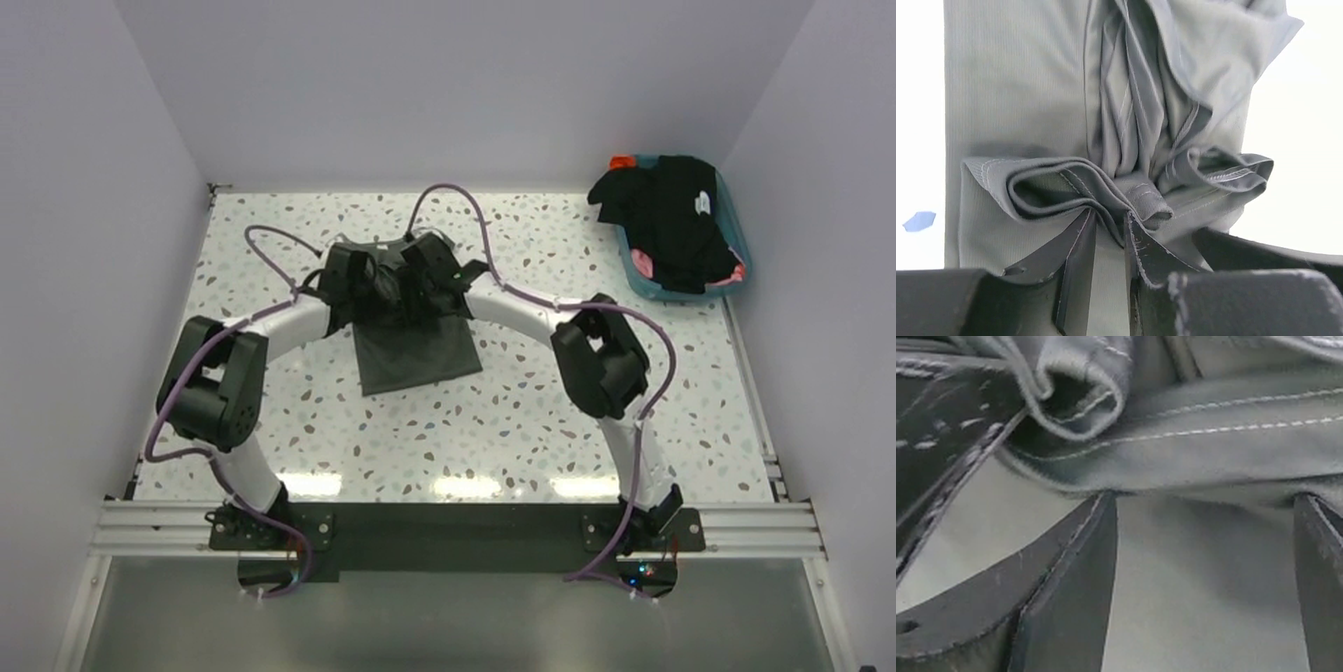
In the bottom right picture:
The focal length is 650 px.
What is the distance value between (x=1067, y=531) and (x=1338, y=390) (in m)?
0.065

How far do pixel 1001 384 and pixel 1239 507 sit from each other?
73 millimetres

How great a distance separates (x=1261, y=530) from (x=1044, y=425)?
0.233 feet

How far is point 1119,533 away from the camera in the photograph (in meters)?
0.198

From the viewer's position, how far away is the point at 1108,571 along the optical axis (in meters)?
0.140

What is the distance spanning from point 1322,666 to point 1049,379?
7.7cm

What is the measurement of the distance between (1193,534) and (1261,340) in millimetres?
71

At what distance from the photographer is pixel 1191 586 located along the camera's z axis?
19.9 centimetres

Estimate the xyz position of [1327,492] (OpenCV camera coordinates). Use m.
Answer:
(0.046, -0.002, 0.138)

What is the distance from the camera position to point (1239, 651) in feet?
0.666

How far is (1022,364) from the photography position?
13.8 cm

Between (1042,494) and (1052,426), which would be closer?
(1052,426)

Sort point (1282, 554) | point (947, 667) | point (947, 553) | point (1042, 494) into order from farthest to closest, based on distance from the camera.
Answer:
1. point (947, 553)
2. point (1042, 494)
3. point (1282, 554)
4. point (947, 667)

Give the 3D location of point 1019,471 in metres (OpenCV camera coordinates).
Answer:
(-0.024, -0.008, 0.160)

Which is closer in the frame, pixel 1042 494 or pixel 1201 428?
pixel 1201 428

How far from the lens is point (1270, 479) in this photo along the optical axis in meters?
0.139

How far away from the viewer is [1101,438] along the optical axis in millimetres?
148

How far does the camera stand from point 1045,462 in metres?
0.155

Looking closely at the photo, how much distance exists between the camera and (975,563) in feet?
0.726

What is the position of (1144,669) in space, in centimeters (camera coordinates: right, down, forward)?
(0.8, 5.3, 21.6)

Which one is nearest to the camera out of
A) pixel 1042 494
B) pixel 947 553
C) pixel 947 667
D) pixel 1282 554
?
pixel 947 667

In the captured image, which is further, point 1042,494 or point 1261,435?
point 1042,494

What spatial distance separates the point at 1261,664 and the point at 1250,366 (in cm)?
10.0
